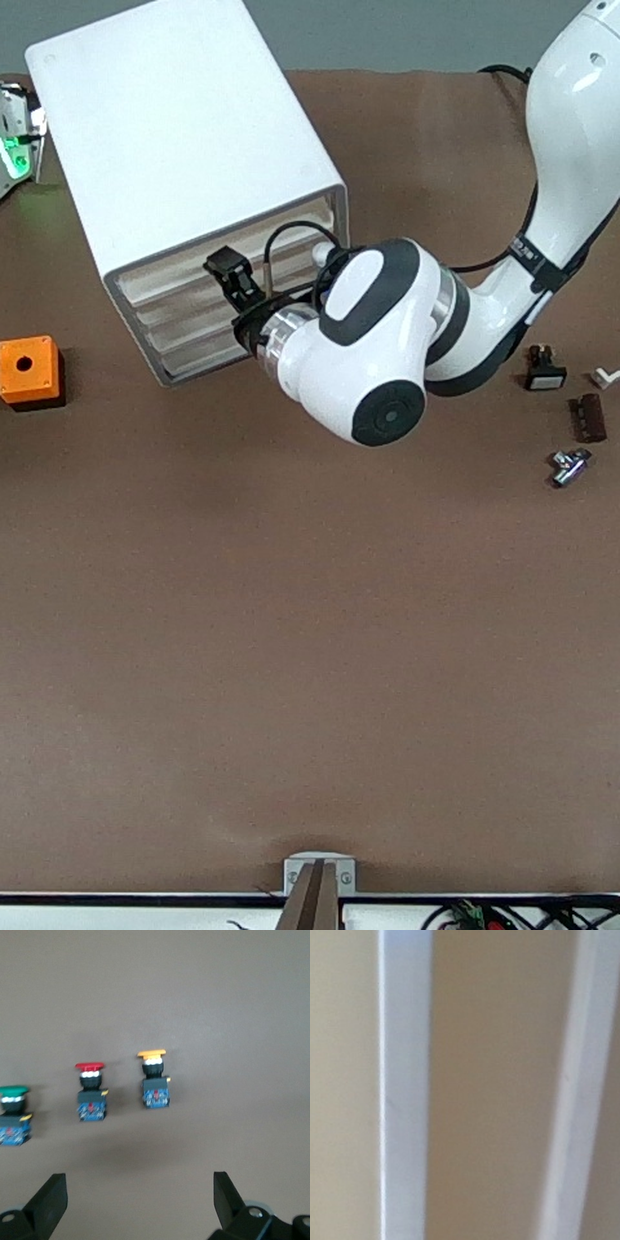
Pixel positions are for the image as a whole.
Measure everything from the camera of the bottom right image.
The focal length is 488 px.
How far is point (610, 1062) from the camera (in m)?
0.24
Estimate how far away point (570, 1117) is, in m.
0.17
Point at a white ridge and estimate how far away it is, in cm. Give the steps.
Pixel: (404, 1082)
Endpoints: (379, 1133), (427, 1133)
Apparent span = 427 − 379 = 48 px
True span ≈ 1.3 cm
Depth = focal length × true span / apparent span = 488 × 1.3 / 48 = 13.2 cm
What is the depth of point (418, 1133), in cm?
13.1
